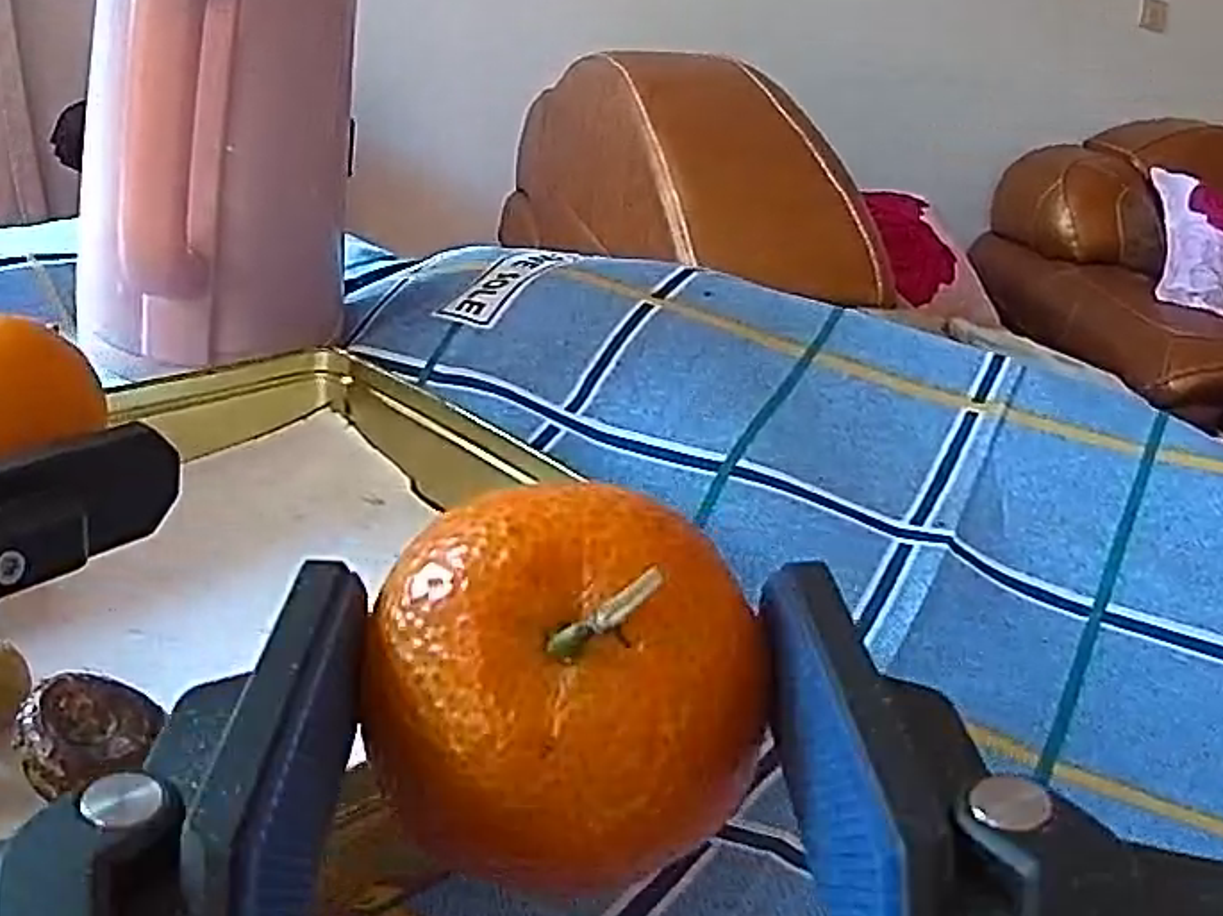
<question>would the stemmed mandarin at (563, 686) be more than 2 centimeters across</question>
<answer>yes</answer>
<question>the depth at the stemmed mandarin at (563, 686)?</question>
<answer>97 millimeters</answer>
